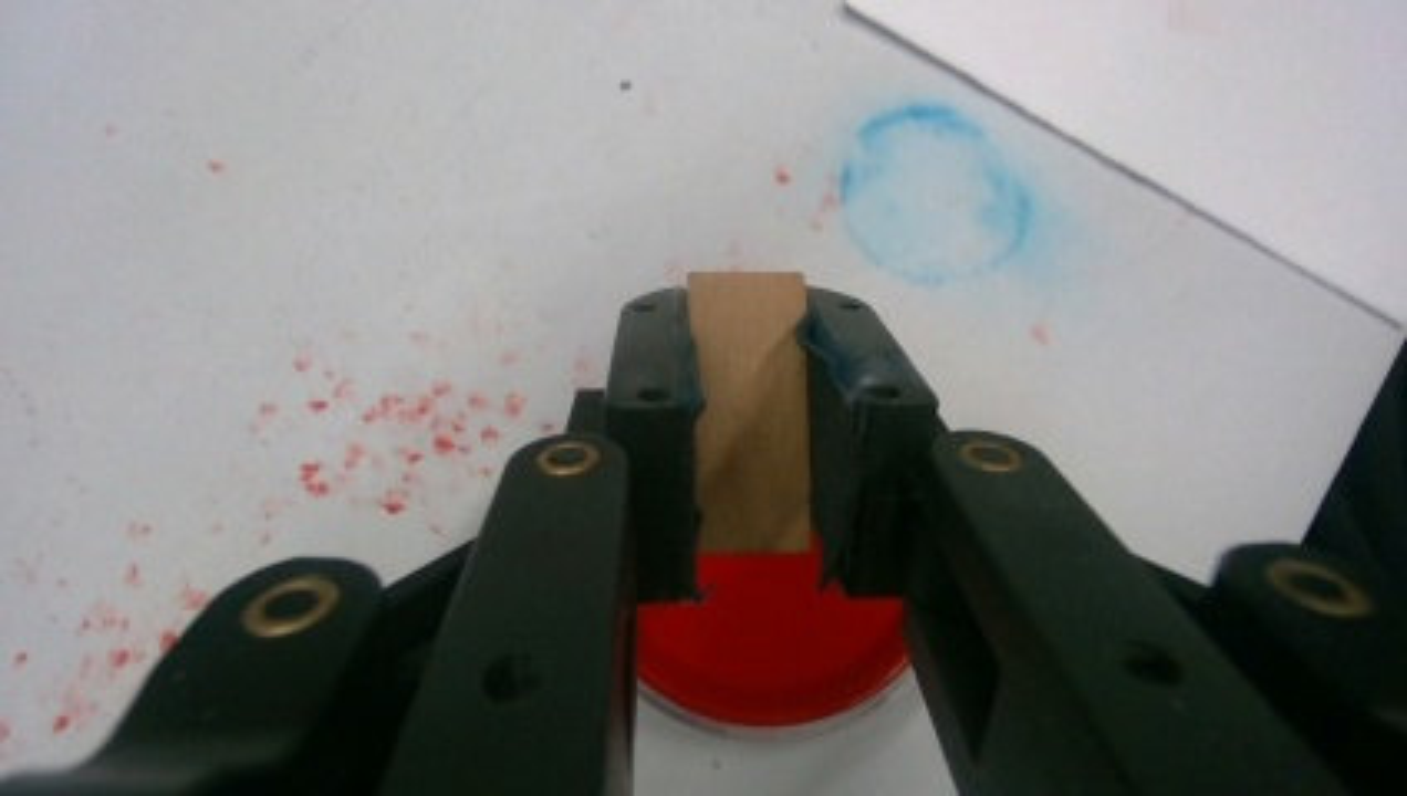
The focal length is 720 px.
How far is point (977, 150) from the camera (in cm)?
17.8
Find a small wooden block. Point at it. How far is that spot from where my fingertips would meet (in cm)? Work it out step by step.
Where the fingertips would meet: at (735, 367), depth ~ 10.8 cm
Small wooden block: at (744, 306), depth ~ 10.1 cm
Forward = object depth - fingertip depth = 10.1 - 10.8 = -0.7 cm
Right of the fingertips ~ 0.1 cm
Down from the fingertips ~ -0.8 cm
Straight-line distance = sqrt(forward**2 + right**2 + down**2) = sqrt((-0.7)**2 + 0.1**2 + (-0.8)**2) = 1.1 cm
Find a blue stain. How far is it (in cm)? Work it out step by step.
Location: (934, 200)
Opposite edges: (867, 124), (986, 270)
Apparent size = sqrt((986 - 867)**2 + (270 - 124)**2) = 188 px
Actual size ~ 4.8 cm
Distance from the camera = focal length * actual size / apparent size = 720 * 4.8 / 188 = 18.4 cm
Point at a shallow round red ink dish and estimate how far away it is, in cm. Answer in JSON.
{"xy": [778, 655], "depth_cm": 13.4}
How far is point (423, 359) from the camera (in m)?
0.17
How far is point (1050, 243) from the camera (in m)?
0.17
